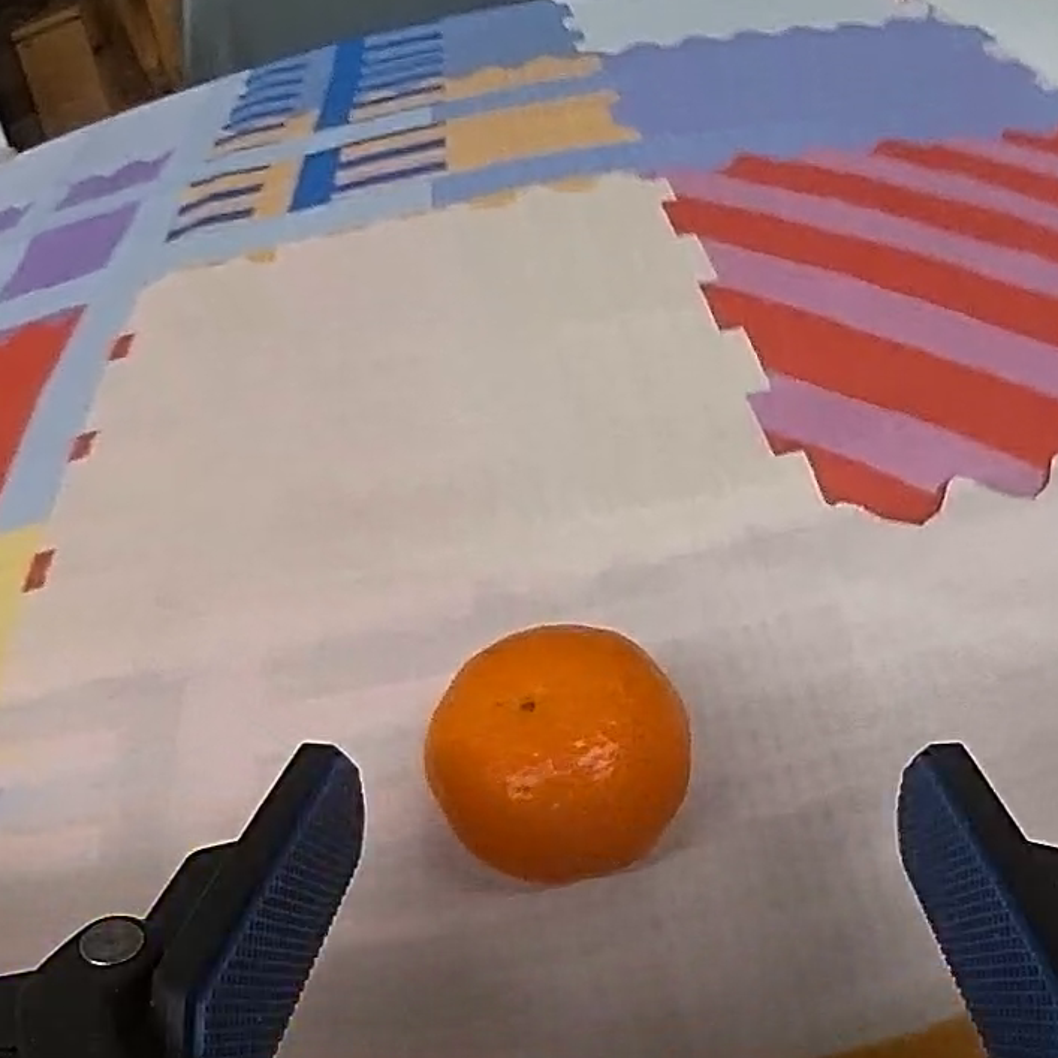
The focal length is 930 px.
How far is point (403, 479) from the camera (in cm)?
20.9
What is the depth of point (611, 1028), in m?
0.122
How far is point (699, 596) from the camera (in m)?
0.178
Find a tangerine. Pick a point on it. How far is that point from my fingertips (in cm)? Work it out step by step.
Where the fingertips would meet: pixel (639, 761), depth ≈ 12.9 cm
Tangerine: pixel (561, 734), depth ≈ 12.3 cm
Ahead = object depth − fingertip depth = 12.3 − 12.9 = -0.6 cm
Right of the fingertips ≈ -1.1 cm
Down from the fingertips ≈ -0.6 cm
Straight-line distance = √(ahead² + right² + down²) = √((-0.6)² + (-1.1)² + (-0.6)²) = 1.4 cm
